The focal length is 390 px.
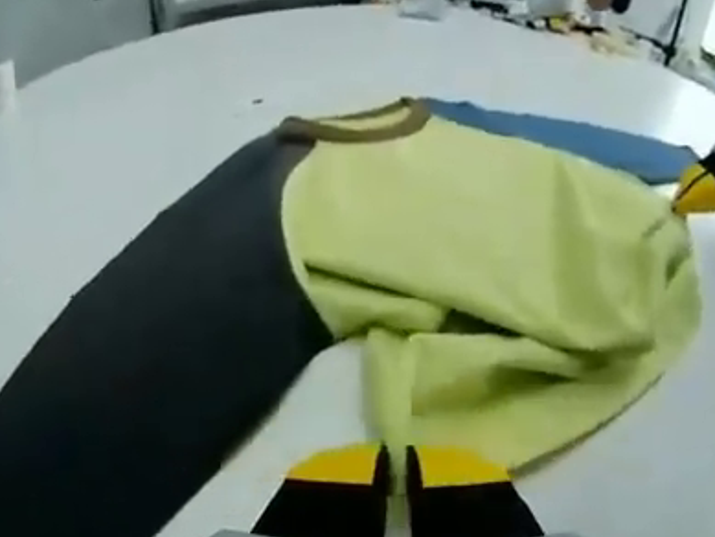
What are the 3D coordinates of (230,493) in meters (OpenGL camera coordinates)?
(-0.051, -0.085, -0.126)

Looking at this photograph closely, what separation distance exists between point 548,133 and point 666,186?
5.79 inches

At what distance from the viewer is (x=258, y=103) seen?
0.360 metres

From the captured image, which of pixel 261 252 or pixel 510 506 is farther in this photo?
pixel 261 252

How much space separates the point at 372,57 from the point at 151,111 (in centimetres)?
30.7

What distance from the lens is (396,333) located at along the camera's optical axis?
17.3 cm

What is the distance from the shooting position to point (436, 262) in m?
0.199

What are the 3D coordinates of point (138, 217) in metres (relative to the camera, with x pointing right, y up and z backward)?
(-0.148, 0.033, -0.232)

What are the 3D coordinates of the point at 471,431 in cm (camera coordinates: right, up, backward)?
(4.1, -6.1, -13.2)

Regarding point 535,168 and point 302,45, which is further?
point 302,45

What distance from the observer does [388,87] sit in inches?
16.09

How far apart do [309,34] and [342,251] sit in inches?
22.59

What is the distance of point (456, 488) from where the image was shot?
80 mm

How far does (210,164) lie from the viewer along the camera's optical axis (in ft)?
0.907

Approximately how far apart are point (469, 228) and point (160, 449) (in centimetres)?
20.0

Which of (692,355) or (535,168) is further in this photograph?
(535,168)

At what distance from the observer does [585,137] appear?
0.361 m

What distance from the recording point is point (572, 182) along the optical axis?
26.4cm

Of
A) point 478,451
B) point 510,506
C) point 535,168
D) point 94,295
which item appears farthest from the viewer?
point 535,168

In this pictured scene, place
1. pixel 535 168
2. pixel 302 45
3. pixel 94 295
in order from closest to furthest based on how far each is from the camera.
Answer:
1. pixel 94 295
2. pixel 535 168
3. pixel 302 45

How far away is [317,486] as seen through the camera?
0.083 m

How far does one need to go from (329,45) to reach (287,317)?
52.5cm

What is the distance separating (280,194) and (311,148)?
0.209ft
